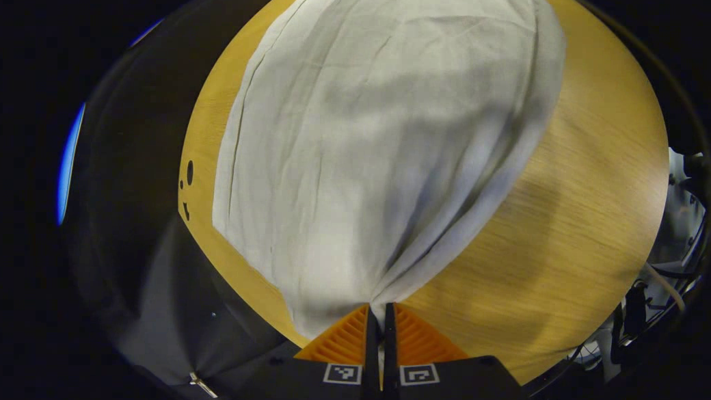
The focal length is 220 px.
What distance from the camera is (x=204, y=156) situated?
312 millimetres

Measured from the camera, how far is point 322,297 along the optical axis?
6.30 inches

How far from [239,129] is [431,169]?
0.232m

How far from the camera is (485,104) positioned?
0.091 meters

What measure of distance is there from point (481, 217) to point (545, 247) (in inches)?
1.82

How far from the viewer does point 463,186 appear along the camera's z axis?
10.0 centimetres

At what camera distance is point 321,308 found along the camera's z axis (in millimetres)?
161

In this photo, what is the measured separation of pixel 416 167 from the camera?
0.116m

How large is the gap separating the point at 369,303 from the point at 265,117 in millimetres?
213

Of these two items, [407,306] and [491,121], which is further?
[407,306]

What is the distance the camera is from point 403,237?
12.2 centimetres

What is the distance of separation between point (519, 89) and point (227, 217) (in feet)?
1.044

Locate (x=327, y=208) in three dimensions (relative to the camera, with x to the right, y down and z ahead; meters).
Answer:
(-0.020, 0.007, 0.152)

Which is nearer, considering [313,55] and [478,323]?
[478,323]

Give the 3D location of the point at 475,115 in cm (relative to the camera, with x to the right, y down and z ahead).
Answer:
(6.1, -5.2, 9.5)

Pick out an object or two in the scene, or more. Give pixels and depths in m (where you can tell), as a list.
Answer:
- trousers (385,145): 0.126 m
- table (583,200)

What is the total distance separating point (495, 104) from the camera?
8.8 cm
